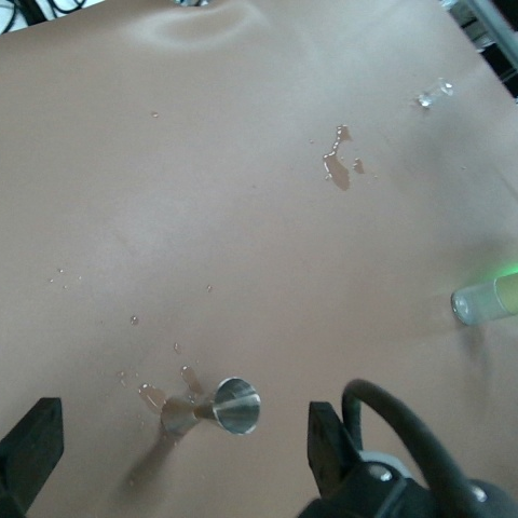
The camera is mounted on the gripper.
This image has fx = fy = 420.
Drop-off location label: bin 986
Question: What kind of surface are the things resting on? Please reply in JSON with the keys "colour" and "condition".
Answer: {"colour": "tan", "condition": "wet in spots"}

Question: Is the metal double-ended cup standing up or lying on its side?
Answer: standing up

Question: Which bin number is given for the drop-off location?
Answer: The drop-off location is bin 986.

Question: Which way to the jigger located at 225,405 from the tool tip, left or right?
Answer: Right.

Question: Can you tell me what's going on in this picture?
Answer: A gripper's black fingers are near a metal jigger on a tan surface with drops and small puddles of clear liquid, and a clear glass or plastic item is at the right edge.

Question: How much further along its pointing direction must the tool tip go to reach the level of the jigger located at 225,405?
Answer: 7.9 inches.

